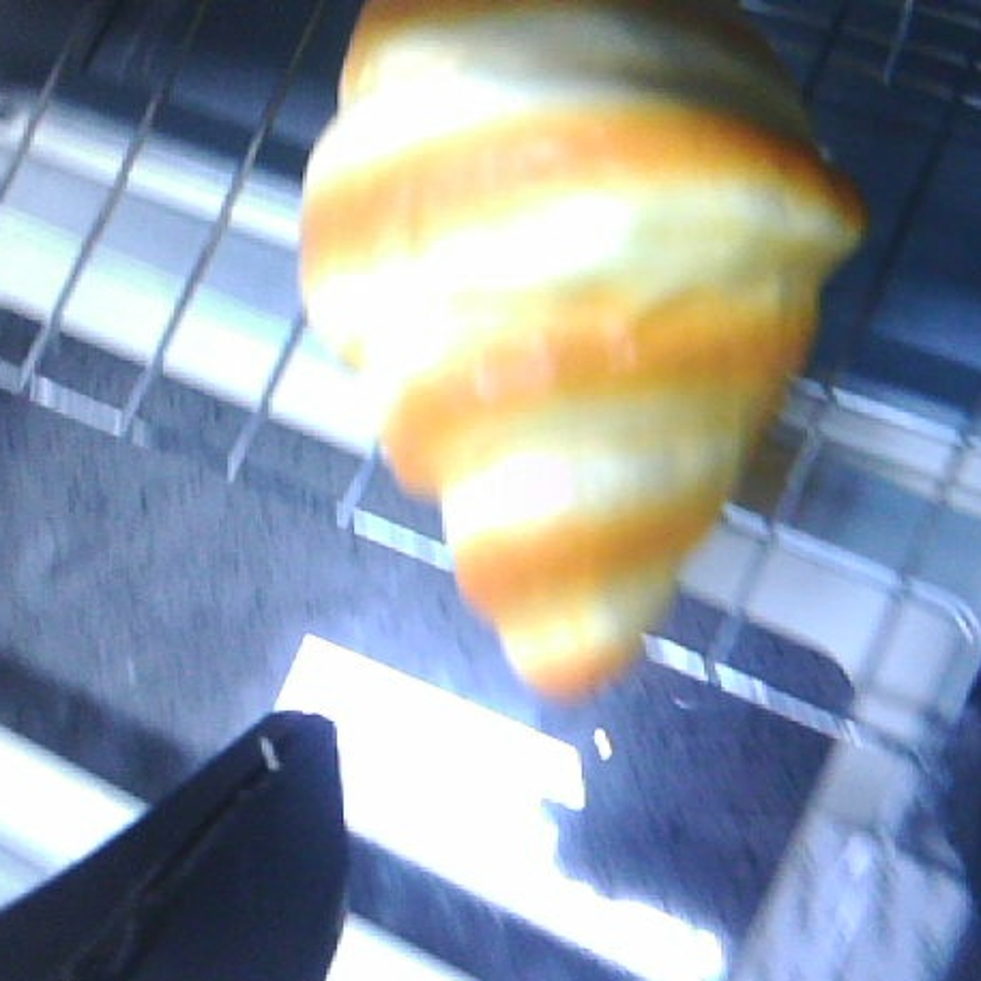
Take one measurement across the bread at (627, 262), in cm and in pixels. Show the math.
Physical size: about 7.0 cm
Endpoints: (379, 402), (818, 155)
Size in the image = sqrt((818 - 379)^2 + (402 - 155)^2) = 504 px
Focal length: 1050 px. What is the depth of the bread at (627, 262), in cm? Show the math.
Distance from the camera = focal length * physical size / size in the image = 1050 * 7.0 / 504 = 14.6 cm
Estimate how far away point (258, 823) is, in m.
0.093
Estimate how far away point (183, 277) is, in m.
0.235
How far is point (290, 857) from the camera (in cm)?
10.0
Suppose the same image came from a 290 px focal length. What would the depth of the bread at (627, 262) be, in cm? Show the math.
Distance from the camera = focal length * physical size / size in the image = 290 * 7.0 / 504 = 4.0 cm
